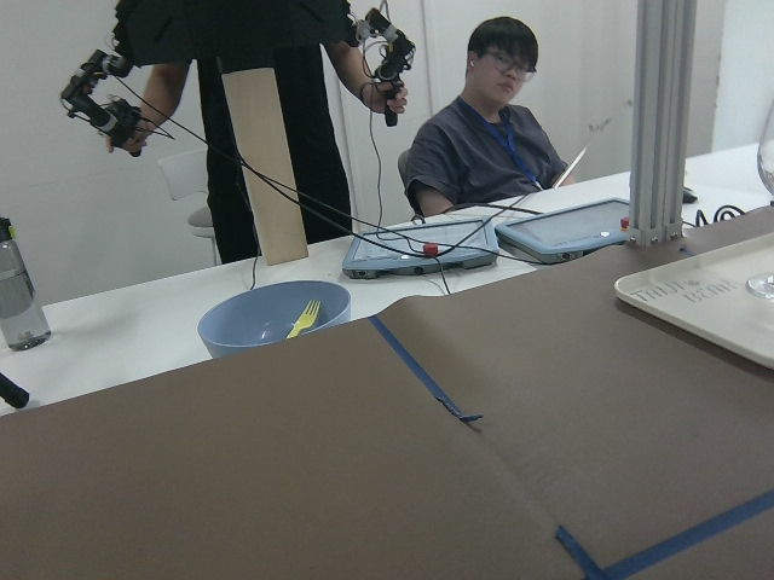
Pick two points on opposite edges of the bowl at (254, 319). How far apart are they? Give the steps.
Actual size ~ 19.7 cm
Opposite edges: (198, 333), (349, 293)
Apparent size = sqrt((349 - 198)**2 + (333 - 293)**2) = 156 px
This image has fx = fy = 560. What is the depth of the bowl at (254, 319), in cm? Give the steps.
Distance = focal length * actual size / apparent size = 560 * 19.7 / 156 = 70.7 cm
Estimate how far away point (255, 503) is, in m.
0.393
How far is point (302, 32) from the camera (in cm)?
107.6
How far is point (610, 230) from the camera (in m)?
1.032
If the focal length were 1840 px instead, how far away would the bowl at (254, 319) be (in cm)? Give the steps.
Distance = focal length * actual size / apparent size = 1840 * 19.7 / 156 = 232.4 cm
